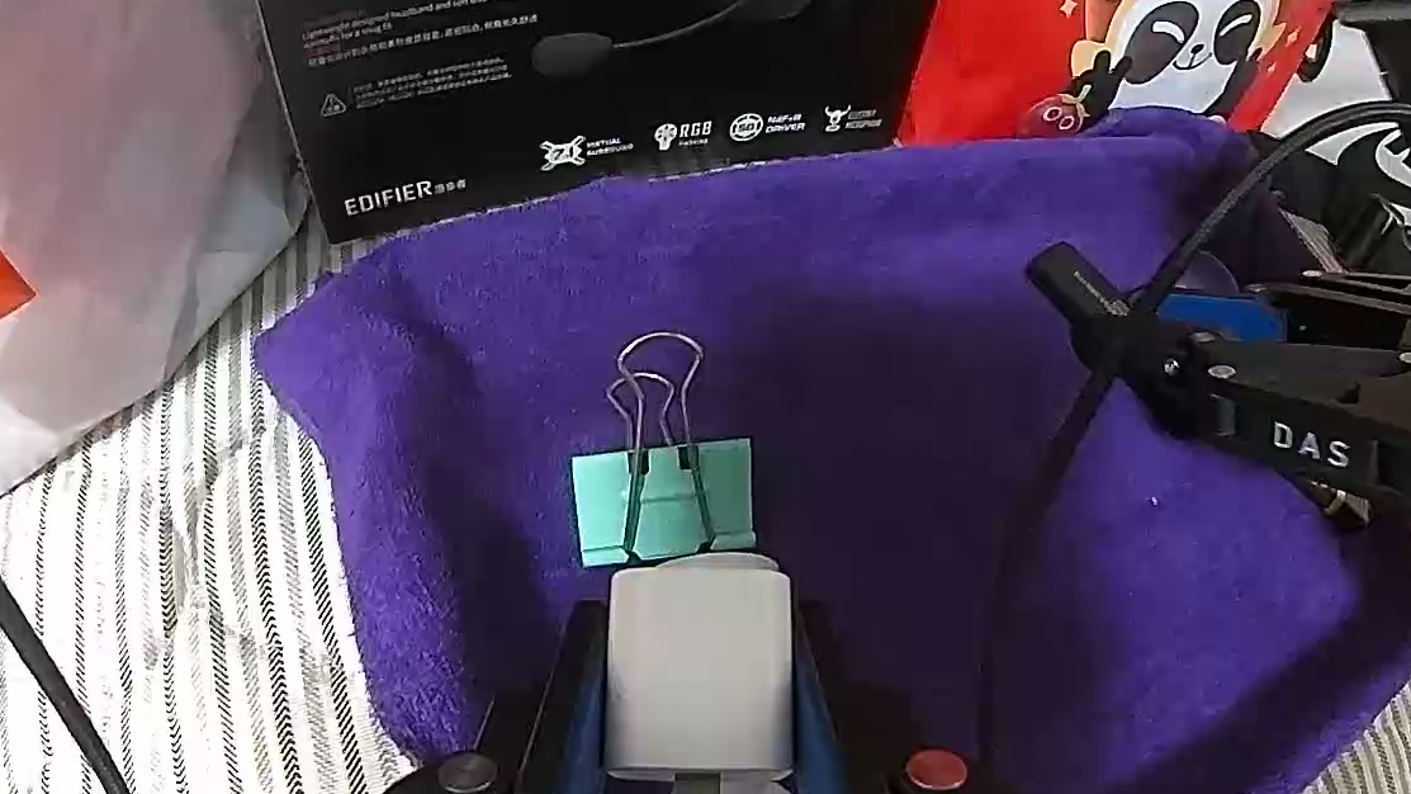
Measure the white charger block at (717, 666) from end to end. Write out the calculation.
Actual size ≈ 2.5 cm
Edge pixels: (609, 666), (791, 666)
Size in the image = 791 − 609 = 182 px
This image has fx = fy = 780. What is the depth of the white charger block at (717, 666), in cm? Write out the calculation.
Distance = focal length × actual size / size in the image = 780 × 2.5 / 182 = 10.7 cm
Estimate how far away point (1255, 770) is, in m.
0.16
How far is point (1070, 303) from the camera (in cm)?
23.3
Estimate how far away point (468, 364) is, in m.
0.19
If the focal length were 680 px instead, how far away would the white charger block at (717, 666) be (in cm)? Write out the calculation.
Distance = focal length × actual size / size in the image = 680 × 2.5 / 182 = 9.3 cm
